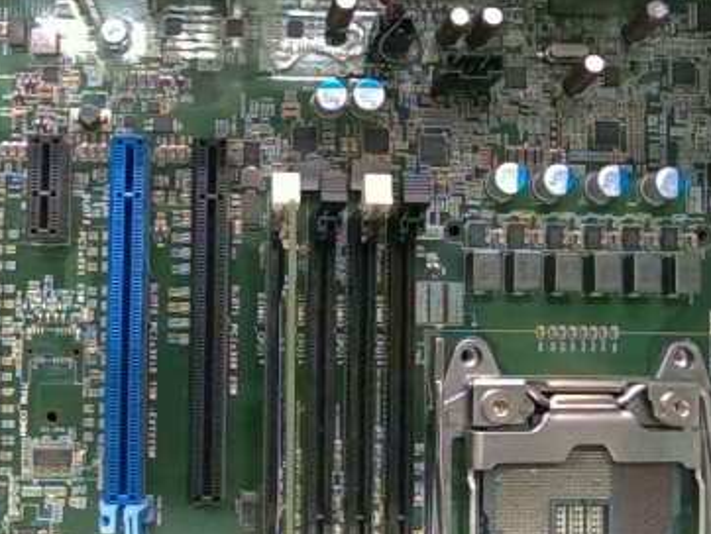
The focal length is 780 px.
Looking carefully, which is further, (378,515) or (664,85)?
(664,85)

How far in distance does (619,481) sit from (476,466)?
0.04m

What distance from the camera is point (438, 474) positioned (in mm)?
202

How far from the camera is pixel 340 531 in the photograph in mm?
197

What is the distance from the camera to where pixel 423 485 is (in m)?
0.20

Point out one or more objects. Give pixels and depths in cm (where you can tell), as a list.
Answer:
- empty processor socket (586, 521): 20.6 cm
- ram (287, 423)

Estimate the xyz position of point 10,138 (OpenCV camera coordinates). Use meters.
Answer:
(-0.090, -0.034, 0.195)

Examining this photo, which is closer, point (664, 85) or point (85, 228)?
point (85, 228)

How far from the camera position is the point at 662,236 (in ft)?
0.72

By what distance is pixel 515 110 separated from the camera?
217 mm

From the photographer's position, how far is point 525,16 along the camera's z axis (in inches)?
8.65

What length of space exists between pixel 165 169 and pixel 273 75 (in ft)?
0.12

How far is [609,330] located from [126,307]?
0.13 m

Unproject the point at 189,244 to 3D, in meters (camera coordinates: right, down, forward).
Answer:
(-0.043, -0.006, 0.199)

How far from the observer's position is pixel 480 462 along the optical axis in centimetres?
19.9

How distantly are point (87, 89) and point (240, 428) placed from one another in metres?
0.10

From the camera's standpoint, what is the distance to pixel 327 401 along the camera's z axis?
19.9 centimetres
